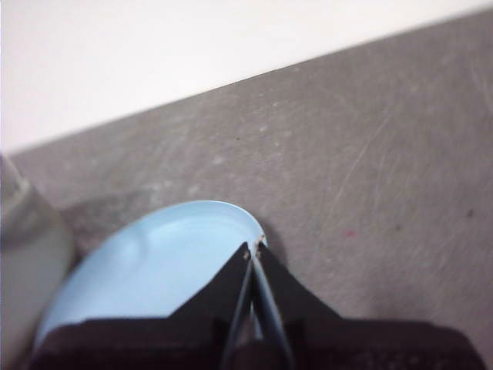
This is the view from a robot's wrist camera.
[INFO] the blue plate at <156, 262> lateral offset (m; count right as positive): -0.094
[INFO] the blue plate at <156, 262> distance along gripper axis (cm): 17.5
